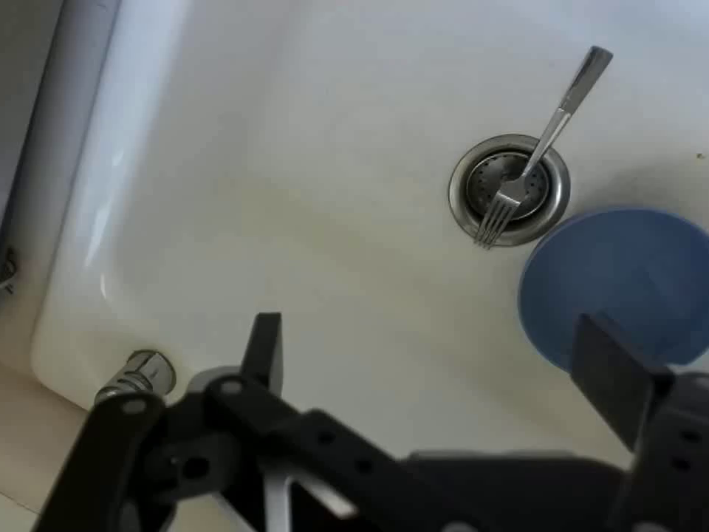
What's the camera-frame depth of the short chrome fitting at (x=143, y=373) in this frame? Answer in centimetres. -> Somewhere near 42.2 cm.
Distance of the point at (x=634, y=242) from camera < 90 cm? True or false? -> true
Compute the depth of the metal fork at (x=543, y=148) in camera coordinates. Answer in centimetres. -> About 52.2 cm.
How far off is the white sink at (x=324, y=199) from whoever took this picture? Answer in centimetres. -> 57.8 cm or so.
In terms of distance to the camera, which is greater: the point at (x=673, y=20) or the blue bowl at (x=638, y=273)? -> The blue bowl at (x=638, y=273) sits farther back.
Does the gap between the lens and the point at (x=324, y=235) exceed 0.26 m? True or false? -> true
